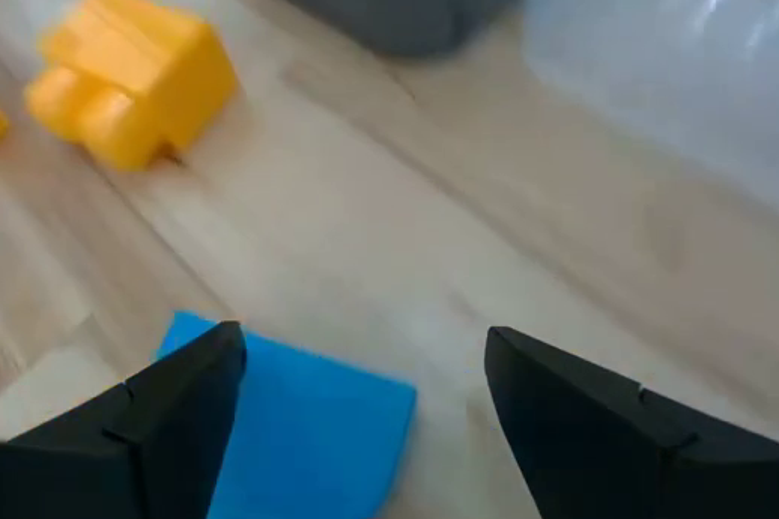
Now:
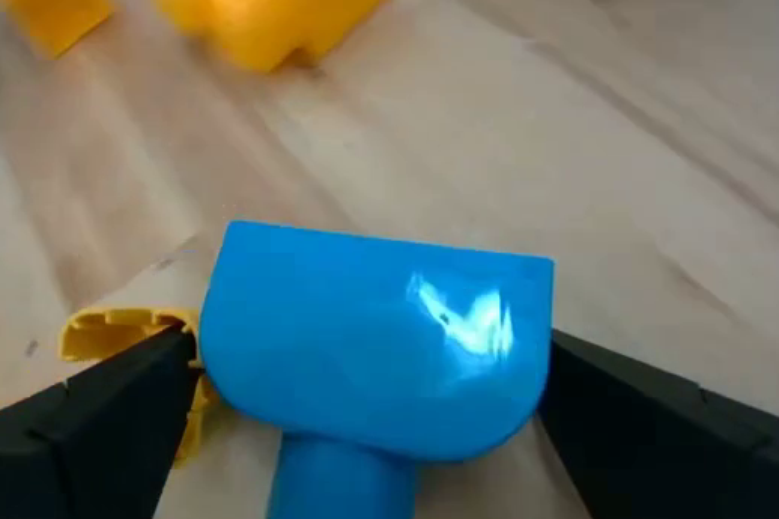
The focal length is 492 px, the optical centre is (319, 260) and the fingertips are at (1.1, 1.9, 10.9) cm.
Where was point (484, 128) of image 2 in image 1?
[318, 198]
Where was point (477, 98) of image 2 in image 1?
[311, 173]
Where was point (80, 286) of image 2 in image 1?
out of view
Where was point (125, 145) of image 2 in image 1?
[25, 243]
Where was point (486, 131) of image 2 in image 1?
[319, 201]
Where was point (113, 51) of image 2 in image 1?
[9, 162]
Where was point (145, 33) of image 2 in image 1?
[37, 140]
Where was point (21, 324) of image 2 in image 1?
out of view
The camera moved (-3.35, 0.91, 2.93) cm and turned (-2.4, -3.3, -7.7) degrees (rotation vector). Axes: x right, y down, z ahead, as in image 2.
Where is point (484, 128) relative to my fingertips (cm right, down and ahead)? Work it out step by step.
Same point in image 1: (318, 198)
Lens distortion: small
Corrected for the turn = (318, 198) rotated by (2.4, 3.3, 7.7) degrees = (356, 179)
Shift in x = 356 - 484 = -128 px
Pixels from centre = 356 - 319 = 37 px
Depth = (focal length · move right - pixels from centre · move ahead) / shift = (492 · (-3.35) - 37 · 2.93) / (-128) = (-1648.2 - 108.41) / (-128) = -1756.61 / (-128) = 13.7 cm
Right of the camera = (x - centre x) · depth / focal length = (484 - 319) · 13.7 / 492 = 4.6 cm
Down from the camera = (y - centre y) · depth / focal length = (128 - 260) · 13.7 / 492 = -3.7 cm
From the fingertips = (right, down, depth) - fingertips = (4.6, -3.7, 13.7) - (1.1, 1.9, 10.9) = (3.5, -5.6, 2.8) cm
Between the fingers? no
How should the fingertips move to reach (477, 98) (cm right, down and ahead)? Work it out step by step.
Same point in image 1: (311, 173)
Lens distortion: small
Corrected for the turn = (311, 173) rotated by (2.4, 3.3, 7.7) degrees = (353, 153)
Shift in x = 353 - 477 = -124 px
Pixels from centre = 353 - 319 = 34 px
Depth = (focal length · move right - pixels from centre · move ahead) / shift = (492 · (-3.35) - 34 · 2.93) / (-124) = (-1648.2 - 99.62) / (-124) = -1747.82 / (-124) = 14.1 cm
Right of the camera = (x - centre x) · depth / focal length = (477 - 319) · 14.1 / 492 = 4.5 cm
Down from the camera = (y - centre y) · depth / focal length = (98 - 260) · 14.1 / 492 = -4.6 cm
From the fingertips = (right, down, depth) - fingertips = (4.5, -4.6, 14.1) - (1.1, 1.9, 10.9) = (3.4, -6.5, 3.2) cm
Between the fingers? no
